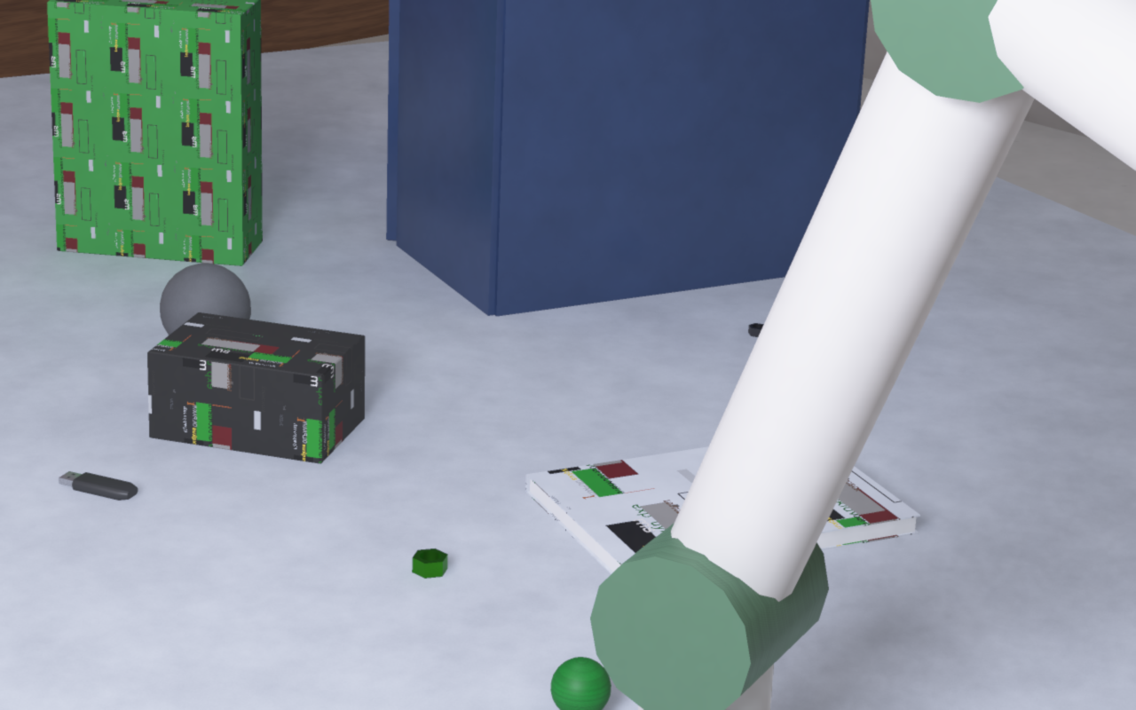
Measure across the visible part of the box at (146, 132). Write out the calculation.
True span ≈ 16.7 cm
Opposite edges: (52, 133), (261, 132)
Span in pixels = √((261 - 52)² + (133 - 132)²) = 209 px
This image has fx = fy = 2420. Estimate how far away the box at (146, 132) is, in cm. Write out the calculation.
Distance = focal length · true span / span in pixels = 2420 · 16.7 / 209 = 193.4 cm
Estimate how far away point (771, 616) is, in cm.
112.7
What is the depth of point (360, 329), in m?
1.84
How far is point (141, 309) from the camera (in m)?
1.87
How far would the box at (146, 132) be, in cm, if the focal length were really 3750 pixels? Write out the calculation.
Distance = focal length · true span / span in pixels = 3750 · 16.7 / 209 = 299.6 cm
